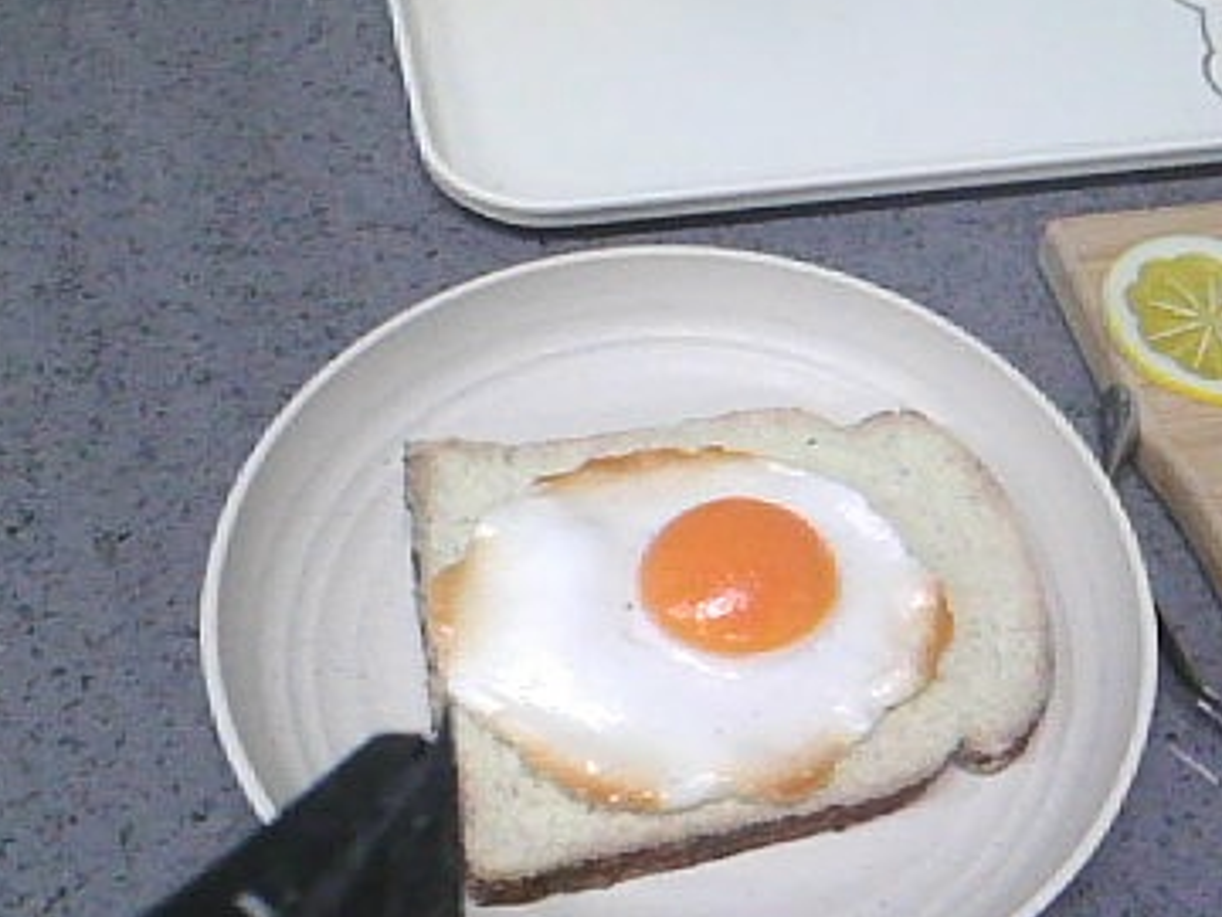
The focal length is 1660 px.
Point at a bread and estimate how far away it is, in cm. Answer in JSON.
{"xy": [541, 840], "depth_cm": 31.8}
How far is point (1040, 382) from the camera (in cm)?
44.2
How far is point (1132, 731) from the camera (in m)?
0.344
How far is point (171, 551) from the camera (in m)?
0.370
